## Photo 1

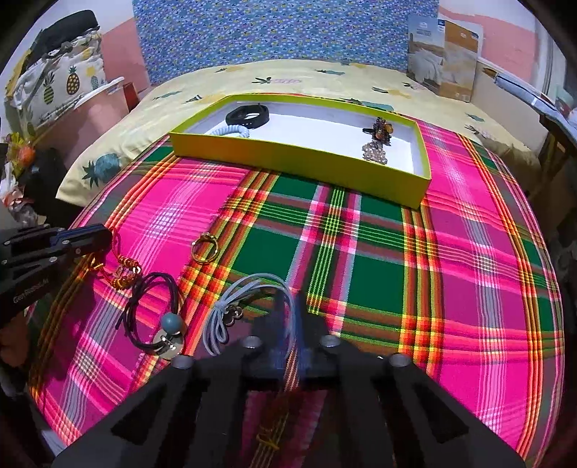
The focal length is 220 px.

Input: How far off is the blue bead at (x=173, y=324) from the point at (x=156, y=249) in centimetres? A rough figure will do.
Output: About 7 centimetres
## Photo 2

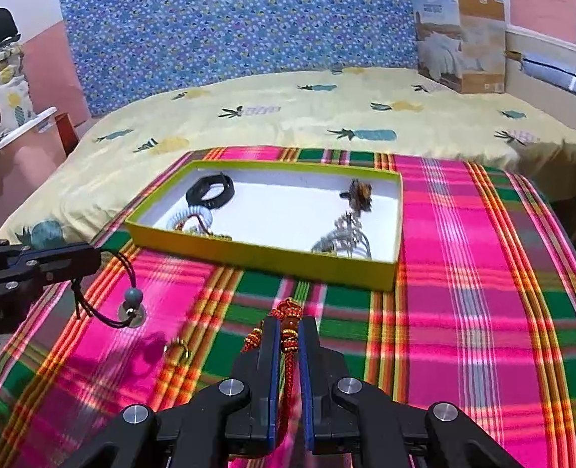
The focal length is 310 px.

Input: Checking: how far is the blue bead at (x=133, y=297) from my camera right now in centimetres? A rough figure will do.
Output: About 17 centimetres
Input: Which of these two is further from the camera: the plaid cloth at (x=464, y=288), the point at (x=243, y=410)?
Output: The plaid cloth at (x=464, y=288)
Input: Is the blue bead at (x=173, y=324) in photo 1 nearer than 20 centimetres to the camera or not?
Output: Yes
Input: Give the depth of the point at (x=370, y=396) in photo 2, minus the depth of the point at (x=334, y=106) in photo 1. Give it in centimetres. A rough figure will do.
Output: -20 centimetres
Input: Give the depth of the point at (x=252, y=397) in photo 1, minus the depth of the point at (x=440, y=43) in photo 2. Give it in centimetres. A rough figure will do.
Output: -103 centimetres
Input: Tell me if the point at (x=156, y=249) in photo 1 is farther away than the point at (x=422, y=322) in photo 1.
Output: Yes
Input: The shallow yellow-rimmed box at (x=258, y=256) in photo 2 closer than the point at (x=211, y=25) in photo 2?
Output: Yes
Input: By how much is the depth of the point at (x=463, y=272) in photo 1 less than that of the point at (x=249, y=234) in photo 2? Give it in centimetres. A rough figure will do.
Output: 19 centimetres
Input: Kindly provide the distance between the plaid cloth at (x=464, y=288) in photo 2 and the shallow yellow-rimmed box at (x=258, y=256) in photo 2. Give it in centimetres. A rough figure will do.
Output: About 18 centimetres
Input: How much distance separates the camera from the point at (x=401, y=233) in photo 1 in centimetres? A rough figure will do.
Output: About 16 centimetres
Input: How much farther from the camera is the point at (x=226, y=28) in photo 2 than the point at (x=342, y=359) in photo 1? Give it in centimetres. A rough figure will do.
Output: 112 centimetres
